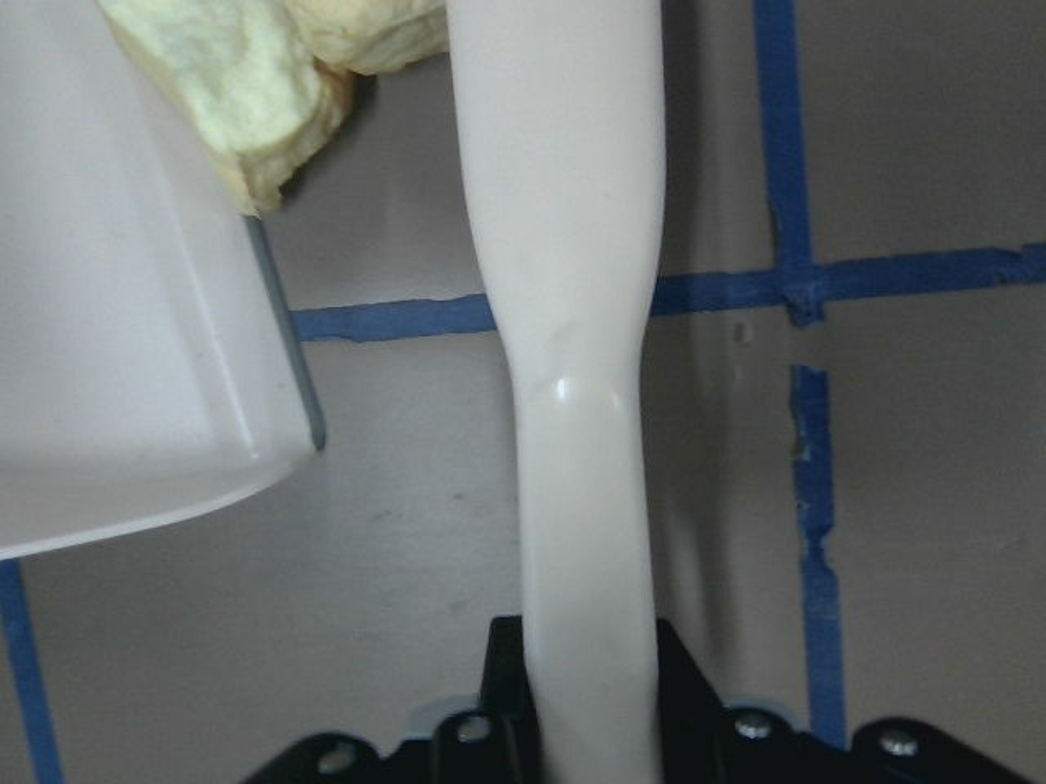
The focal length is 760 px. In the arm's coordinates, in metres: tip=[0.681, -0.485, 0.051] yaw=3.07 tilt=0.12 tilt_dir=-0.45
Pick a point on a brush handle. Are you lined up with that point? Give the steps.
Brush handle: pixel (558, 77)
Going straight down, the gripper lands at: (582, 665)
Offset right in the image ≈ -0.002 m
Offset up in the image ≈ 0.113 m
Image right, in the arm's axes = (cos(yaw), sin(yaw)) = (cos(3.07), sin(3.07)) = (-0.997, 0.072)
Image up, in the arm's axes = (-sin(yaw), cos(yaw)) = (-0.072, -0.997)
Move = offset right × image right + offset up × image up = -0.002 × (-0.997, 0.072) + 0.113 × (-0.072, -0.997) = (-0.006, -0.113) m
Goal = tip + move = (0.681, -0.485) + (-0.006, -0.113) = (0.675, -0.598) m
Length of the move = √((-0.006)² + (-0.113)²) = 0.113 m
Lined up (within 0.02 m)? 0.113 ≥ 0.02, so no
